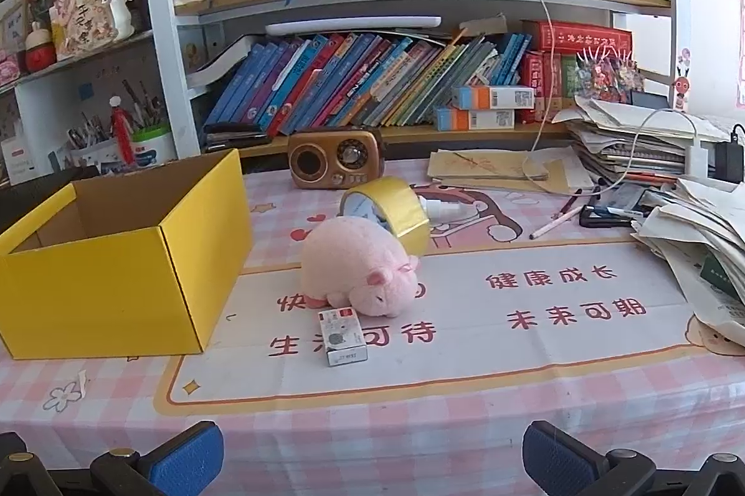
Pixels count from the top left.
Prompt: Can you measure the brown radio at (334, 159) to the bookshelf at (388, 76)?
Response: It's about 274 mm.

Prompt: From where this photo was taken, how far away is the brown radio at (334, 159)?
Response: The camera is 640 mm from the brown radio at (334, 159).

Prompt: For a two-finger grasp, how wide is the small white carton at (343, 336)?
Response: My estimate is 32 mm.

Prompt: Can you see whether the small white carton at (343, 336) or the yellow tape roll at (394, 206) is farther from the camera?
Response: The yellow tape roll.

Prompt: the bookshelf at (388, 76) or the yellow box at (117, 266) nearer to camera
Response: Looks like the yellow box.

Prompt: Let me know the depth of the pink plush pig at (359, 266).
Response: The depth is 363 mm.

